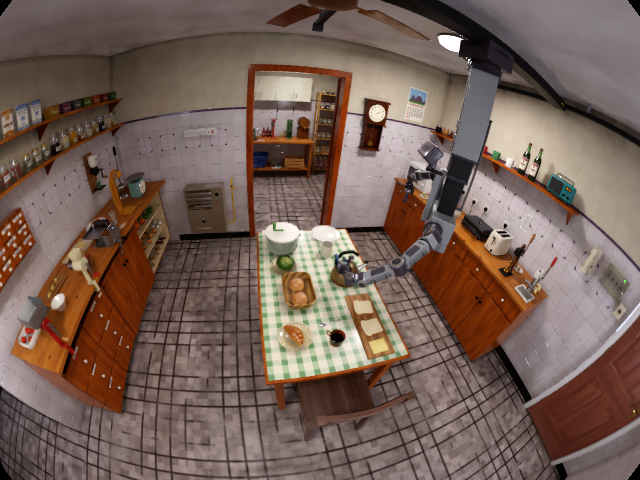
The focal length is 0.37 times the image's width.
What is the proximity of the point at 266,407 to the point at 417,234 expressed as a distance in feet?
7.658

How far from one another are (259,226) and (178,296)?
4.999ft

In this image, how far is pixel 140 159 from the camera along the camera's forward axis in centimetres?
203.2

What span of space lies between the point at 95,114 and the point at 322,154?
4.251m

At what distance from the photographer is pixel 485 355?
1801 millimetres

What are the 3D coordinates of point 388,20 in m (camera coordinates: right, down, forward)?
(0.306, -0.981, 0.693)

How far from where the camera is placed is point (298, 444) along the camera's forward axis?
1179 millimetres

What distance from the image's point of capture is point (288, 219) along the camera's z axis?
11.369 feet

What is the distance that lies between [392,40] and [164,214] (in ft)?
10.298

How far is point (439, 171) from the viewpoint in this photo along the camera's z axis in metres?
1.179

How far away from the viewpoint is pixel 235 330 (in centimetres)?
189.2

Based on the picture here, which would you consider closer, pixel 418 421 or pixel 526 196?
pixel 418 421

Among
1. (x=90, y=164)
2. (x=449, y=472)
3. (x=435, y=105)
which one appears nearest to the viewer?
(x=449, y=472)

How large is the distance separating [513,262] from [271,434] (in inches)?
89.25

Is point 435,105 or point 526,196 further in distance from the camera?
point 435,105

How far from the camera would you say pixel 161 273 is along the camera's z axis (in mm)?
2270

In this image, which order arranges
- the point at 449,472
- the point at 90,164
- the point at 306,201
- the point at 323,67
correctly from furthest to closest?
1. the point at 306,201
2. the point at 323,67
3. the point at 90,164
4. the point at 449,472

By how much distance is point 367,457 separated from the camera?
111.4 cm

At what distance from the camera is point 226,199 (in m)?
2.630

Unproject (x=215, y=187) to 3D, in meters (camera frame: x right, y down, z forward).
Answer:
(-1.136, -0.571, 2.344)

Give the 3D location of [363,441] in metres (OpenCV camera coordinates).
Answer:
(0.309, 1.431, 1.220)

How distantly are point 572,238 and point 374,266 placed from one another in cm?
220.8

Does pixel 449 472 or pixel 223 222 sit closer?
pixel 449 472
